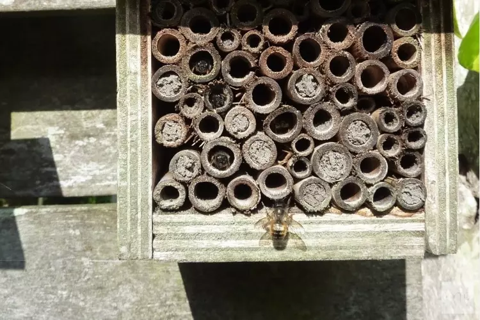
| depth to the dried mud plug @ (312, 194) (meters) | 0.144 |
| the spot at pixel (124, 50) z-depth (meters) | 0.141 |
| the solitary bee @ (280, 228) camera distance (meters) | 0.141 |
